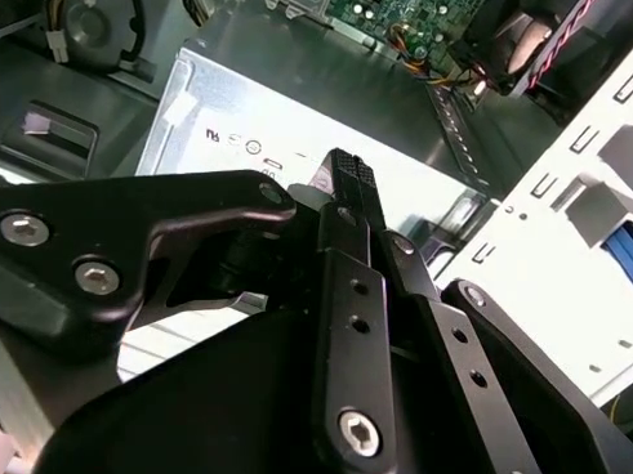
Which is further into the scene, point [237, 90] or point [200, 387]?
Point [237, 90]
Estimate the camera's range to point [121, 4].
319mm
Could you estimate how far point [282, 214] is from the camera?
111mm
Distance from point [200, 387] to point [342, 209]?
68mm
